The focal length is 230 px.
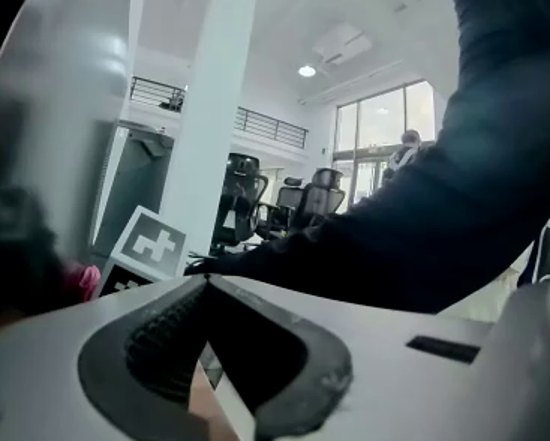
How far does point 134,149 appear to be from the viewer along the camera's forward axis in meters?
1.022

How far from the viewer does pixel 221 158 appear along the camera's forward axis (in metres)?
0.851

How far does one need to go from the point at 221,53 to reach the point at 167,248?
3.016ft

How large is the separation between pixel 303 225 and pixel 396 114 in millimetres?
5088

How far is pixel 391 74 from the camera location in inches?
196.88

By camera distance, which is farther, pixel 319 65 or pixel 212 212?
pixel 319 65

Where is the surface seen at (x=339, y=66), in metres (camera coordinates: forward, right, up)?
(5.574, 2.053, 4.089)

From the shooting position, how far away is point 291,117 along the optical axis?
7.309 m

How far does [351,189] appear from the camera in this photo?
6.453 metres

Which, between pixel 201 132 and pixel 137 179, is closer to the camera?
pixel 201 132

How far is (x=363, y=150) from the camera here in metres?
6.106

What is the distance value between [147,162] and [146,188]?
14.7 centimetres

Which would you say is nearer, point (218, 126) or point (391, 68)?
point (218, 126)

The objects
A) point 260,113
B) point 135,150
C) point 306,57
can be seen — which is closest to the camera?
point 135,150

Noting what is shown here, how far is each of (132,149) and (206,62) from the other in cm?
64.5

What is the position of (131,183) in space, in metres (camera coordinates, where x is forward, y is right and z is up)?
(1.054, -0.771, 0.175)

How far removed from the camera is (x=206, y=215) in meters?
0.872

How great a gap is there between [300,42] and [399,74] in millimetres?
2615

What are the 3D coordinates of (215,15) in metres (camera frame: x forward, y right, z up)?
(0.701, -0.201, 0.869)

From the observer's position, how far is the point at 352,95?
627.3 centimetres

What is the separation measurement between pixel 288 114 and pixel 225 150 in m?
7.182

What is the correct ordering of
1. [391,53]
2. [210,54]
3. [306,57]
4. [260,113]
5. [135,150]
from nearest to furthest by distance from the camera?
[210,54] → [135,150] → [391,53] → [306,57] → [260,113]

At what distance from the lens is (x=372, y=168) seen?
6.006 meters
